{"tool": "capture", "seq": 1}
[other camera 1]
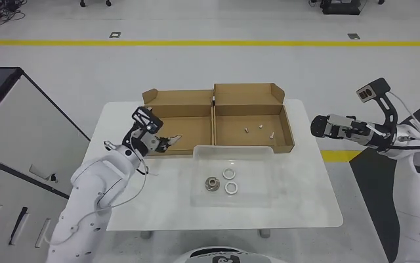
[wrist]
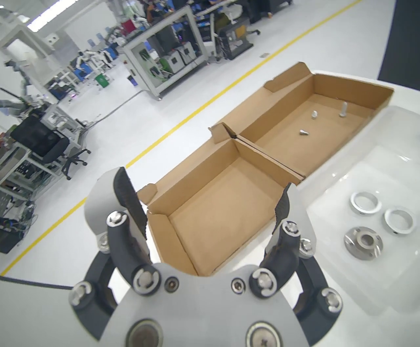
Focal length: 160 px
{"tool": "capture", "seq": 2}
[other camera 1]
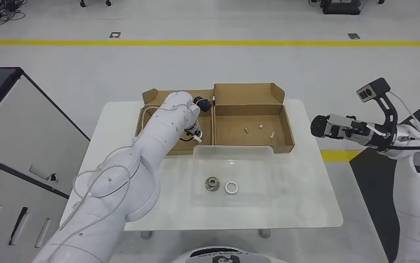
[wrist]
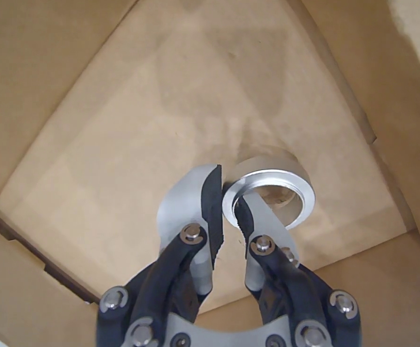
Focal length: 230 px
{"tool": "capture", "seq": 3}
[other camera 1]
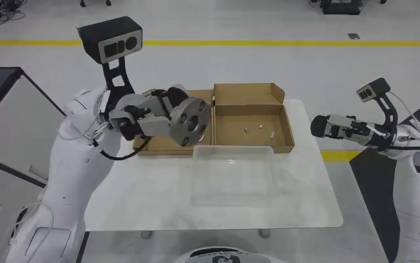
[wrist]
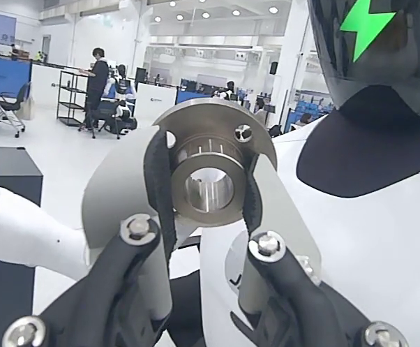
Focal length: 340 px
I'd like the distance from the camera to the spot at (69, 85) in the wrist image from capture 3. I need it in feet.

21.2 feet

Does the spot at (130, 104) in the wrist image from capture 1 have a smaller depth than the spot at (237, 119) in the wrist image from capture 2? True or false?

False

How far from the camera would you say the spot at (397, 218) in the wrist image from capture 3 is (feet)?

0.8 feet

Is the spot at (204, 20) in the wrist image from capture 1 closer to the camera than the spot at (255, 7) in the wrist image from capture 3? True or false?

True

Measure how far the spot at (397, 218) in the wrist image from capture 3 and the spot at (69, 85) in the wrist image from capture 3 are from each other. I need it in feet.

23.3 feet

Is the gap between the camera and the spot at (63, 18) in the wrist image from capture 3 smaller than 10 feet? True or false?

False

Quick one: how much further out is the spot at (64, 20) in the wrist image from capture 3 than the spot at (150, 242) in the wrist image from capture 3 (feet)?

24.2 feet

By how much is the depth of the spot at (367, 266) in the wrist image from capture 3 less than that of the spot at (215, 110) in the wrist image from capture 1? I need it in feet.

5.6 feet

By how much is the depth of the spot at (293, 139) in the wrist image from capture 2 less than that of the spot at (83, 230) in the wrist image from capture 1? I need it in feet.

5.2 feet

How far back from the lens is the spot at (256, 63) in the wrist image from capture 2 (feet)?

0.4 feet

